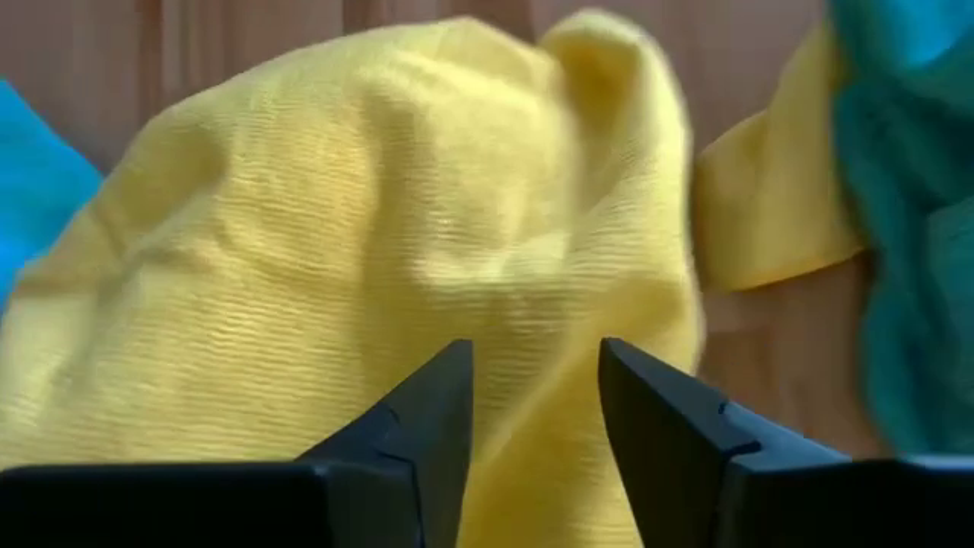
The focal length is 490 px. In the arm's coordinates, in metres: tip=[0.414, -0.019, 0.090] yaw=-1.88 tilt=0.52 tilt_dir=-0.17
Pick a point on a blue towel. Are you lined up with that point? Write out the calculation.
Blue towel: at (904, 104)
Where the gripper would land: (544, 357)
Offset right in the picture: about 0.123 m
Offset up in the picture: about 0.084 m
Picture right, in the arm's axes = (cos(yaw), sin(yaw)) = (cos(-1.88), sin(-1.88)) = (-0.304, -0.953)
Picture up, in the arm's axes = (-sin(yaw), cos(yaw)) = (0.953, -0.304)
Move = offset right * picture right + offset up * picture up = 0.123 * (-0.304, -0.953) + 0.084 * (0.953, -0.304) = (0.043, -0.143) m
New position = tip + move = (0.414, -0.019) + (0.043, -0.143) = (0.457, -0.162) m
Distance to move = sqrt(0.043^2 + (-0.143)^2) = 0.149 m
Lined up (within 0.02 m)? 0.149 >= 0.02, so no
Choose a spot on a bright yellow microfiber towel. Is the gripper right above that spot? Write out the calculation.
Bright yellow microfiber towel: at (414, 192)
Where the gripper would land: (544, 357)
Offset right in the picture: about -0.037 m
Offset up in the picture: about 0.046 m
Picture right, in the arm's axes = (cos(yaw), sin(yaw)) = (cos(-1.88), sin(-1.88)) = (-0.304, -0.953)
Picture up, in the arm's axes = (-sin(yaw), cos(yaw)) = (0.953, -0.304)
Move = offset right * picture right + offset up * picture up = -0.037 * (-0.304, -0.953) + 0.046 * (0.953, -0.304) = (0.055, 0.021) m
New position = tip + move = (0.414, -0.019) + (0.055, 0.021) = (0.469, 0.002) m
Distance to move = sqrt(0.055^2 + 0.021^2) = 0.059 m
Lined up (within 0.02 m)? 0.059 >= 0.02, so no
